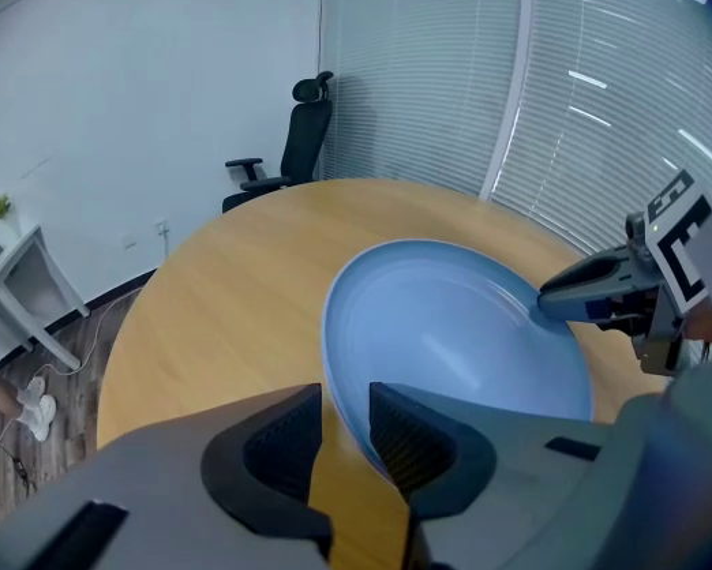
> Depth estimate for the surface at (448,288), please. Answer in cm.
From the viewpoint of this photo, the surface at (448,288) is 17.3 cm away.
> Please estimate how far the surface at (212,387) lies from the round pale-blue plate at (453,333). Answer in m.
The segment joining the surface at (212,387) and the round pale-blue plate at (453,333) has a length of 0.207 m.
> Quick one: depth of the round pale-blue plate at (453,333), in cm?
The round pale-blue plate at (453,333) appears at a camera distance of 15.7 cm.
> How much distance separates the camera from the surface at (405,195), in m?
The distance between the lens and the surface at (405,195) is 0.544 m.
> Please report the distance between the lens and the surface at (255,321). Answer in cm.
From the lens, the surface at (255,321) is about 19.8 cm away.
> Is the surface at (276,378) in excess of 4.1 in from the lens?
Yes.
